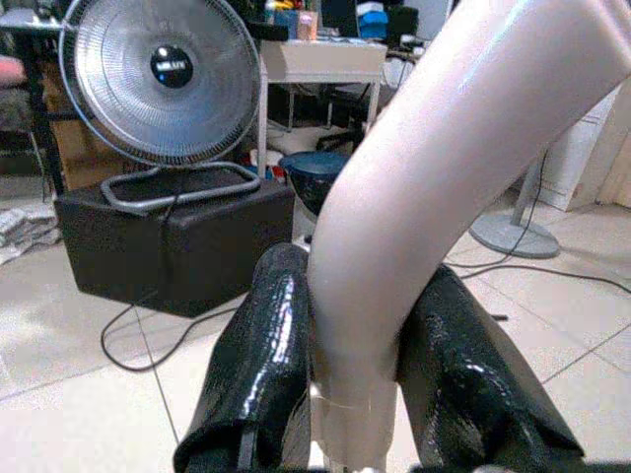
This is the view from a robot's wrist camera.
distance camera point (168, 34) Approx. 858 mm.
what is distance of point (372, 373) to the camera Approx. 78 mm.
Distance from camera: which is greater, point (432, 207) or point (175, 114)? Point (175, 114).
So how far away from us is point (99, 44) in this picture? Approx. 815 mm.
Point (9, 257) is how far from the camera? Approx. 1145 mm.
